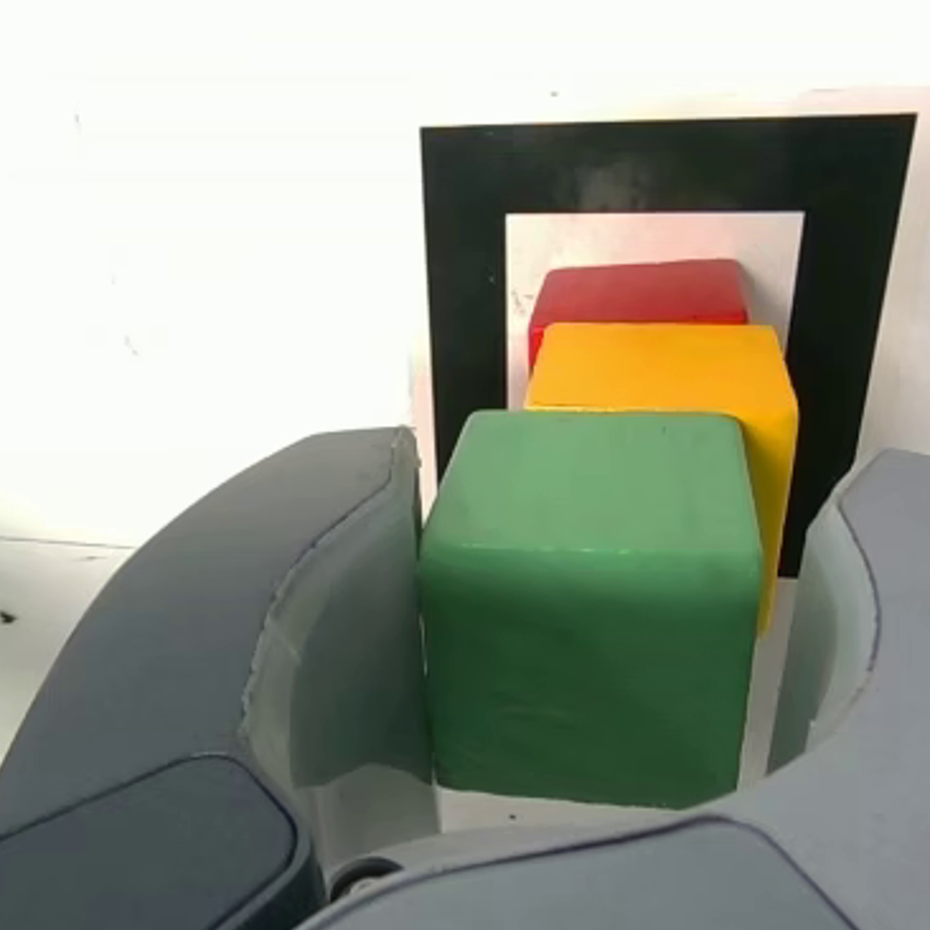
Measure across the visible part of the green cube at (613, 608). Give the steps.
True span ~ 3.7 cm
Opposite edges: (421, 603), (757, 612)
Span in pixels = sqrt((757 - 421)**2 + (612 - 603)**2) = 336 px
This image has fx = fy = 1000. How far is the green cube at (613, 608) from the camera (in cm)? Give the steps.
Distance from the camera = focal length * true span / span in pixels = 1000 * 3.7 / 336 = 11.0 cm
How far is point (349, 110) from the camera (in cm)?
21.0
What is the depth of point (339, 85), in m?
0.208
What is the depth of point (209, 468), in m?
0.264
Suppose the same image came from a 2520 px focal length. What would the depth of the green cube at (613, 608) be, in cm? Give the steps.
Distance from the camera = focal length * true span / span in pixels = 2520 * 3.7 / 336 = 27.8 cm
